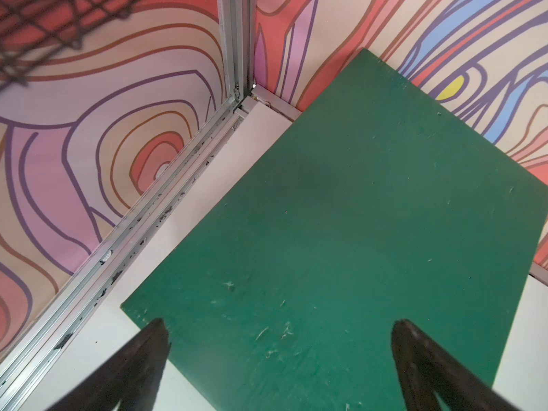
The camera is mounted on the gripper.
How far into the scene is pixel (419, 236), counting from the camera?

Estimated at 20.5 cm.

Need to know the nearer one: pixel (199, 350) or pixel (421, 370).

It's pixel (421, 370).

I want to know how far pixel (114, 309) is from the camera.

I'd say 26.4 cm.

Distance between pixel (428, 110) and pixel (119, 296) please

I get 40.0 cm.

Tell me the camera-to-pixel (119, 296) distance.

Estimated at 26.9 cm.

